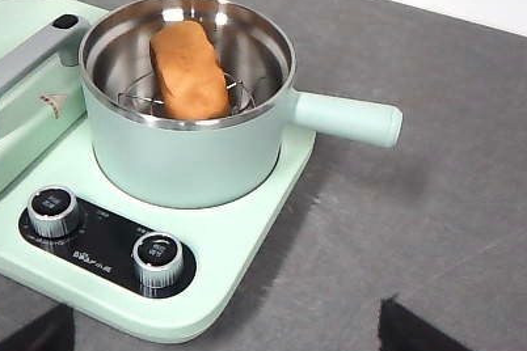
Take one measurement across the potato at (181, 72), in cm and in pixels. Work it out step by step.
True span ≈ 4.6 cm
Opposite edges: (157, 76), (219, 66)
Apparent span = √((219 - 157)² + (76 - 66)²) = 63 px
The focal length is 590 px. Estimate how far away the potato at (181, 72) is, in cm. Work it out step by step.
Depth = focal length · true span / apparent span = 590 · 4.6 / 63 = 43.1 cm
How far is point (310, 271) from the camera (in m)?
0.471
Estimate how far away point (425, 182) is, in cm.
54.4
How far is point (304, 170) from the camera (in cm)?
54.6
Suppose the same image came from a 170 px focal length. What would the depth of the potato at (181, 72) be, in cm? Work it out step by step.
Depth = focal length · true span / apparent span = 170 · 4.6 / 63 = 12.4 cm
